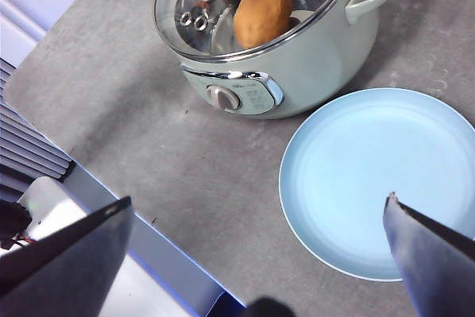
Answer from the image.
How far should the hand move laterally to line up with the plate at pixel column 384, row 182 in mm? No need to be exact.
128 to the right
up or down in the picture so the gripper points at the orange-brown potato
up
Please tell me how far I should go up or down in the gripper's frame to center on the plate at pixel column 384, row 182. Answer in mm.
104 down
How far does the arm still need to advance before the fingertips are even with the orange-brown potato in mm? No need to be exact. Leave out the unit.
314
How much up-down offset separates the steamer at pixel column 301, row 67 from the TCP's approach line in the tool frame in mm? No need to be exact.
7 up
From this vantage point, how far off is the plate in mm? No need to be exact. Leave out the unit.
368
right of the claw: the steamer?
Yes.
